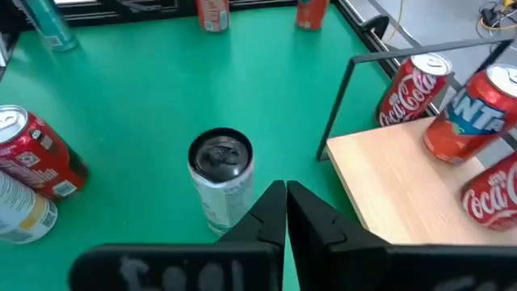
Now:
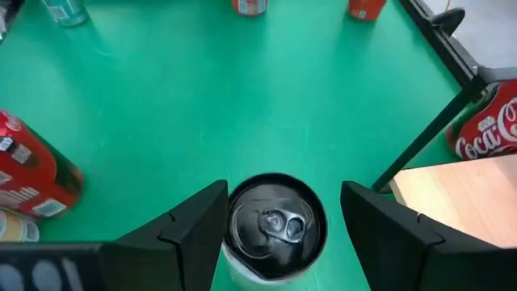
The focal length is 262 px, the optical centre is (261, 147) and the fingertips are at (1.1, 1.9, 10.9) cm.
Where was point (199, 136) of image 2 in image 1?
[179, 131]
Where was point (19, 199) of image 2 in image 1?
[44, 178]
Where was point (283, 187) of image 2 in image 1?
[225, 136]
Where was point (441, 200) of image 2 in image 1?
[363, 159]
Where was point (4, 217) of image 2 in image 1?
[33, 193]
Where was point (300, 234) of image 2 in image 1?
[238, 162]
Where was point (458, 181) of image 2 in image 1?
[375, 143]
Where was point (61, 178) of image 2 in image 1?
[73, 164]
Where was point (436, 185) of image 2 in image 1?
[358, 148]
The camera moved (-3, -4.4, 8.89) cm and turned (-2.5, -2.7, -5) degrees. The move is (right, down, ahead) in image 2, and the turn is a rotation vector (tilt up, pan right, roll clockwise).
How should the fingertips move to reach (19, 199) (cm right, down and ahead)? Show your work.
In image 1: (44, 178)
Lens distortion: small
Without the rotation = (44, 178) rotated by (2.5, 2.7, 5) degrees = (63, 148)
Disparity in y = 148 − 199 = -51 px
Pixels from centre = 148 − 147 = 1 px
Depth = (focal length × move down − pixels from centre × move ahead) ÷ disparity = (262 × (-4.4) − 1 × 8.89) ÷ (-51) = (-1152.8 − 8.89) ÷ (-51) = -1161.69 ÷ (-51) = 22.8 cm
Right of the camera ≈ -21.4 cm
Down from the camera ≈ 4.6 cm
Offset = (right, down, depth) − fingertips = (-21.4, 4.6, 22.8) − (1.1, 1.9, 10.9) = (-22.5, 2.7, 11.9) cm
Between the fingers? no
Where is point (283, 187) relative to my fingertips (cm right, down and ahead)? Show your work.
In image 1: (225, 136)
Lens distortion: small
Without the rotation = (225, 136) rotated by (2.5, 2.7, 5) degrees = (239, 122)
Disparity in y = 122 − 187 = -65 px
Pixels from centre = 122 − 147 = -25 px
Depth = (focal length × move down − pixels from centre × move ahead) ÷ disparity = (262 × (-4.4) − (-25) × 8.89) ÷ (-65) = (-1152.8 − (-222.25)) ÷ (-65) = -930.55 ÷ (-65) = 14.3 cm
Right of the camera = (x − centre x) × depth ÷ focal length = (283 − 261) × 14.3 ÷ 262 = 1.2 cm
Down from the camera = (y − centre y) × depth ÷ focal length = (187 − 147) × 14.3 ÷ 262 = 2.2 cm
Offset = (right, down, depth) − fingertips = (1.2, 2.2, 14.3) − (1.1, 1.9, 10.9) = (0.1, 0.3, 3.4) cm
Between the fingers? no
